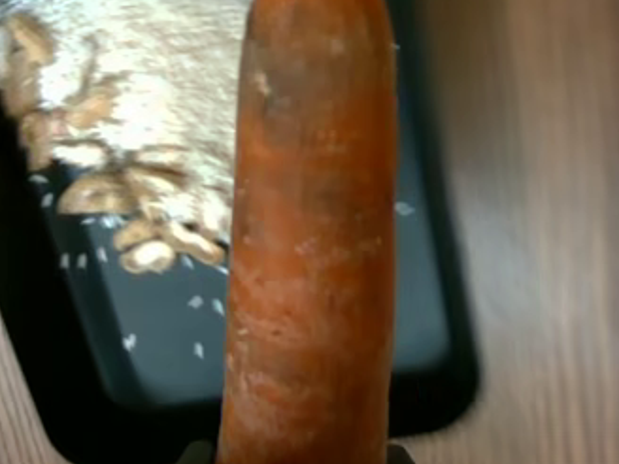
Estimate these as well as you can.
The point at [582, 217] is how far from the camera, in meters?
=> Approximately 0.248 m.
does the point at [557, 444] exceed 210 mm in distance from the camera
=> Yep.
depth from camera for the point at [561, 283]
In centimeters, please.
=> Approximately 25.5 cm.
